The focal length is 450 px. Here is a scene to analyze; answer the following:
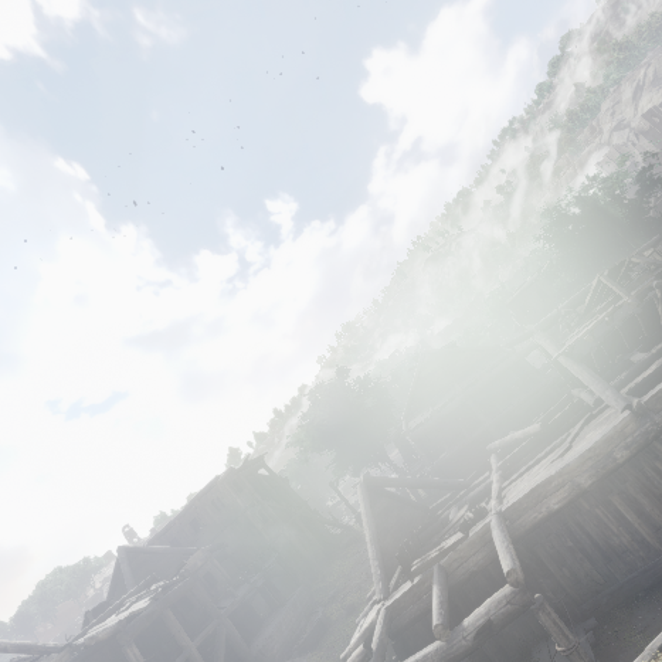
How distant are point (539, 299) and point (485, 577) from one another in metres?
29.0

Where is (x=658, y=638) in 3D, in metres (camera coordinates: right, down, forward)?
(4.20, 3.94, 5.62)

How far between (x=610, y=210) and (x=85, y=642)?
3547 centimetres

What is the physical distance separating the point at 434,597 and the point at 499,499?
383 centimetres

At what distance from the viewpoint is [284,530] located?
3300 cm

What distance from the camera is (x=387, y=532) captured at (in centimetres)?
1752

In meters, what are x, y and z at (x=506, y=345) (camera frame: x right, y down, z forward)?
(12.35, 1.04, 31.20)

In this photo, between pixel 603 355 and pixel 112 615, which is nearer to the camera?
pixel 603 355

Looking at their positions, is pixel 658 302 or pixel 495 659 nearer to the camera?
pixel 495 659

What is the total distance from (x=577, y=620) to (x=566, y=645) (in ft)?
7.43

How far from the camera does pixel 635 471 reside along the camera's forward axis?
1128 cm

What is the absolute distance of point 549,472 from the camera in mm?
12331

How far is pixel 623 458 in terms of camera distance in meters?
11.3

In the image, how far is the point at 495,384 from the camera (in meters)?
30.7

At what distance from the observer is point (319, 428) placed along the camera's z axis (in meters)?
42.1

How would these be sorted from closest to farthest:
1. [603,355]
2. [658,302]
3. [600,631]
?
[600,631]
[658,302]
[603,355]

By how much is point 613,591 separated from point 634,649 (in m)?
1.62

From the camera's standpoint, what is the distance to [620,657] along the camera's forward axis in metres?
9.79

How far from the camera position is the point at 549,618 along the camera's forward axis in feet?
32.1

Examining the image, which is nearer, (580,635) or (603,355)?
(580,635)

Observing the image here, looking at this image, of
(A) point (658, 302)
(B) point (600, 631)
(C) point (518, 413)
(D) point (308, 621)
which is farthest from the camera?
(C) point (518, 413)

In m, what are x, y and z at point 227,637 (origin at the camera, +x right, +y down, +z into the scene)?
(-4.79, 14.39, 21.44)

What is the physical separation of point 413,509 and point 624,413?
38.2ft
